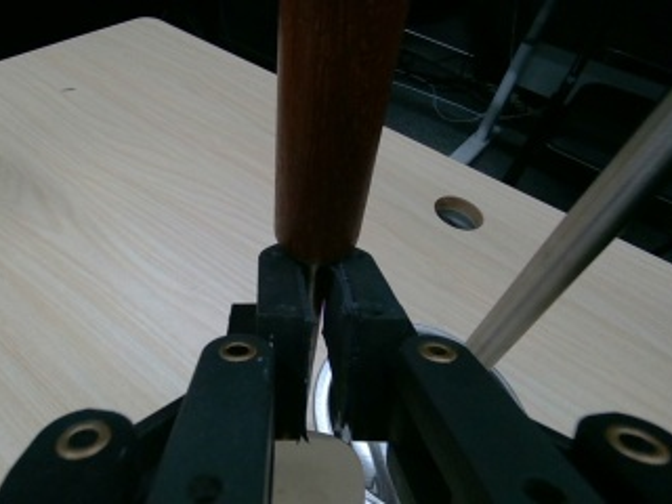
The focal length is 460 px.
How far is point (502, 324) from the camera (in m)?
0.22
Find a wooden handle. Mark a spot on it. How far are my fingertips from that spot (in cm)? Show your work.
Where the fingertips would meet: pixel (307, 286), depth ≈ 11.2 cm
Wooden handle: pixel (339, 36), depth ≈ 6.6 cm
Forward = object depth - fingertip depth = 6.6 - 11.2 = -4.6 cm
Right of the fingertips ≈ 0.1 cm
Down from the fingertips ≈ -3.9 cm
Distance = √(forward² + right² + down²) = √((-4.6)² + 0.1² + (-3.9)²) = 6.0 cm
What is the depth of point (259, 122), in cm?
52.9
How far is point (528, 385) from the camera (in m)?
0.33
